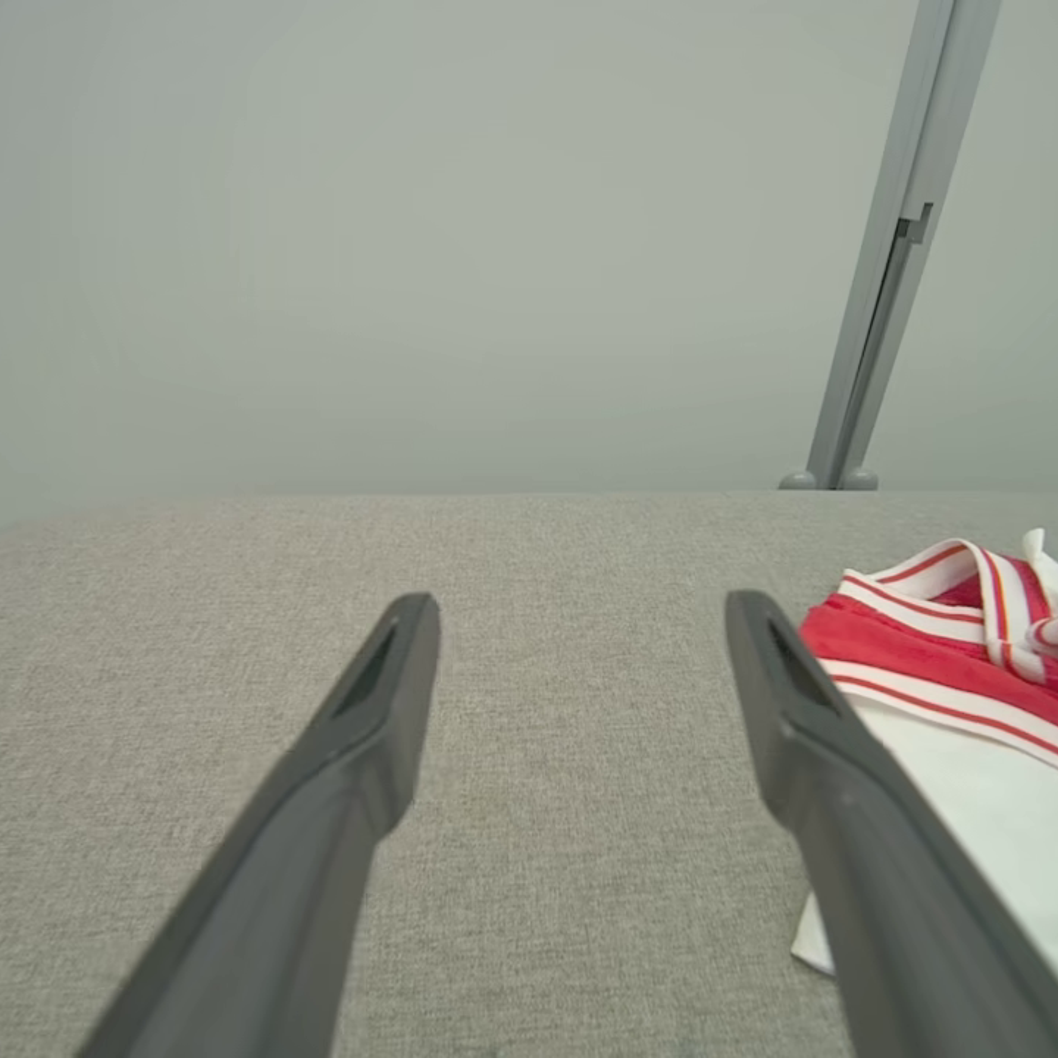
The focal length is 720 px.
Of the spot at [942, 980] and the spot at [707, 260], the spot at [707, 260] is lower.
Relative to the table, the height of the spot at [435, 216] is 114 mm.
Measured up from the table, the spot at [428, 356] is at 0 mm.
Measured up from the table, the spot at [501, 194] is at 131 mm.
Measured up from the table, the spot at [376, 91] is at 203 mm.
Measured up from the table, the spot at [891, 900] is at 137 mm.
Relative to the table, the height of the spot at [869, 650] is 18 mm.
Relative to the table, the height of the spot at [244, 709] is 0 mm.
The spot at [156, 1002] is 139 mm above the table.
